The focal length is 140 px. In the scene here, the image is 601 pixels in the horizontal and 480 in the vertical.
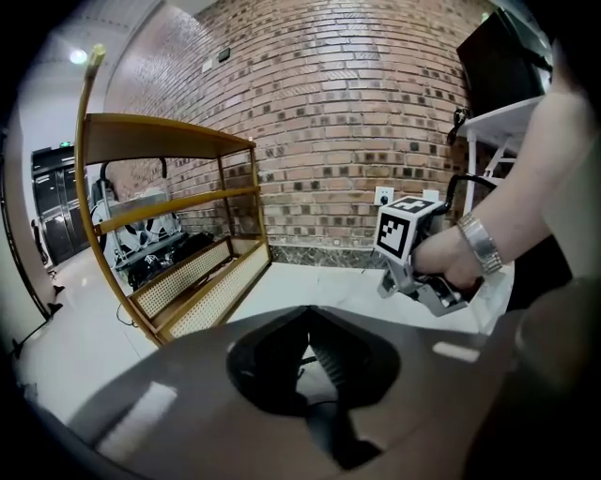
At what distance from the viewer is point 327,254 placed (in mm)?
762

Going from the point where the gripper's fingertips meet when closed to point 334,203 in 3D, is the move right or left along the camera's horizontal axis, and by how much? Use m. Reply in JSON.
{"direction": "right", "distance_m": 0.141}

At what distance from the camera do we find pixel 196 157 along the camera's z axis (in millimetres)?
555

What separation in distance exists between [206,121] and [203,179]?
0.386 meters

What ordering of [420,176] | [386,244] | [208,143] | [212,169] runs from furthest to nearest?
[212,169] > [420,176] > [208,143] > [386,244]

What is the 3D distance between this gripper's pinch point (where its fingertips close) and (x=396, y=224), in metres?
0.139

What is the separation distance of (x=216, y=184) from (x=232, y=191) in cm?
44.5

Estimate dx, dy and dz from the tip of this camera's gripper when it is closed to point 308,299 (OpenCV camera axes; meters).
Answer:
(0.011, 0.208, 0.458)

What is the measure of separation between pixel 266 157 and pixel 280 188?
0.602 feet

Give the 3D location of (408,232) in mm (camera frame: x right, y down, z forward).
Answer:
(121, -7, 145)

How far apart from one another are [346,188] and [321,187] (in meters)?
0.120

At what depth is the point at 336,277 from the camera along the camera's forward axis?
0.691m

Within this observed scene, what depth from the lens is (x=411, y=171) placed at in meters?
0.521

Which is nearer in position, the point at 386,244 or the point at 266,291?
the point at 386,244

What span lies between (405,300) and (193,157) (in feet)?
3.836

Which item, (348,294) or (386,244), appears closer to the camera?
(386,244)

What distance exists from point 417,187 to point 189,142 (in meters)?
0.950

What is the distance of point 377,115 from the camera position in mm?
469

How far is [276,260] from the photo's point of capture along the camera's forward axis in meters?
0.858

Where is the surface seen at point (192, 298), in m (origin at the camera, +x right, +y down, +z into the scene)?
(-0.321, 0.177, 0.331)

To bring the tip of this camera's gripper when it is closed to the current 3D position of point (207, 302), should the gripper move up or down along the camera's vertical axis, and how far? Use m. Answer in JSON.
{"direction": "down", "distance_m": 0.153}

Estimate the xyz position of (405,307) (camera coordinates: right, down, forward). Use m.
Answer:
(0.401, 0.281, 0.461)

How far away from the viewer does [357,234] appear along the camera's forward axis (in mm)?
698

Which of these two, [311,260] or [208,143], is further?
[311,260]

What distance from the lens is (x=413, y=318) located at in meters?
0.409

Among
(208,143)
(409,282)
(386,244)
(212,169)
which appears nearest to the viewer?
(409,282)

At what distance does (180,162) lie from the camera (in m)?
0.798
